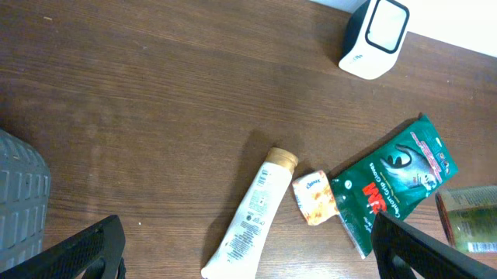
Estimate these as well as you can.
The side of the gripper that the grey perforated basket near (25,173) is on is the left.
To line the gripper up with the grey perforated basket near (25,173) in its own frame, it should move 199 millimetres left and 53 millimetres down.
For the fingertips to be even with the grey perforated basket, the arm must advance 116 millimetres.
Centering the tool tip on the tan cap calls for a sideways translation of 47 millimetres right.
